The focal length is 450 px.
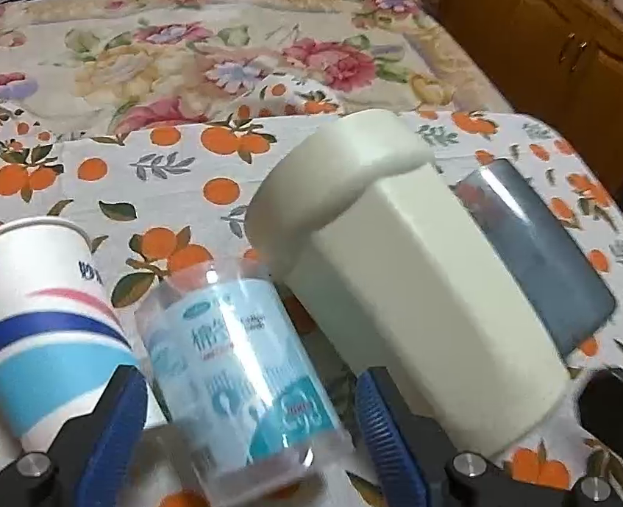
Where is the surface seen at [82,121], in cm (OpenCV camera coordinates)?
(-37.5, -22.2, 65.7)

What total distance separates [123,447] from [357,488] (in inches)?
4.60

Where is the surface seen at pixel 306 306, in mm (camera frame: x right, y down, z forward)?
(-2, 21, 182)

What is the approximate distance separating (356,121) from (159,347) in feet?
0.364

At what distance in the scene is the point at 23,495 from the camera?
0.059m

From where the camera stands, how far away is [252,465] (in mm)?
126

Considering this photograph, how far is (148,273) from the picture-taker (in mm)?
214

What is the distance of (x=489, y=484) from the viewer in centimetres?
7.2

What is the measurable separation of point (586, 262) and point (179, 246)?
210 mm

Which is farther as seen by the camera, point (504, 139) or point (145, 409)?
point (504, 139)

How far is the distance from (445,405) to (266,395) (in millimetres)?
61

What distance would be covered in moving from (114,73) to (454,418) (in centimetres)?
84.4

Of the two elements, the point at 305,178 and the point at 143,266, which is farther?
the point at 143,266

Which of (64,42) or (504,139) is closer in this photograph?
(504,139)

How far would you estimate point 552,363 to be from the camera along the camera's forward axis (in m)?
0.147

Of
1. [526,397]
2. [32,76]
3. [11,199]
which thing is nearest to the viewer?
[526,397]

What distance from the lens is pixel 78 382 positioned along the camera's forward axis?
0.409 ft

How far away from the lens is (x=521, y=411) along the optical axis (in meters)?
0.137

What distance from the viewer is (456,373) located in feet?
0.471

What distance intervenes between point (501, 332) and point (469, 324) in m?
0.013

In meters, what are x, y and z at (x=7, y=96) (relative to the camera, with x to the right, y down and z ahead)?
(-0.534, -0.288, 0.640)

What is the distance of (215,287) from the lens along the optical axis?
0.154 m

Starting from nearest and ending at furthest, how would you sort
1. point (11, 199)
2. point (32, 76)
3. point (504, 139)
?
1. point (11, 199)
2. point (504, 139)
3. point (32, 76)
